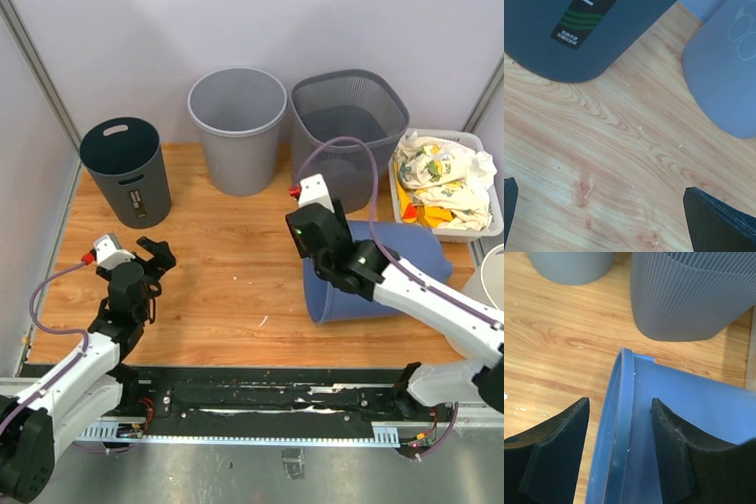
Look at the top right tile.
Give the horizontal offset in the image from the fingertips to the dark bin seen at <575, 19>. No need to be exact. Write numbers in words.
One inch left.
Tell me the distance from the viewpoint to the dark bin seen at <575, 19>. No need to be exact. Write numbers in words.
Nine inches.
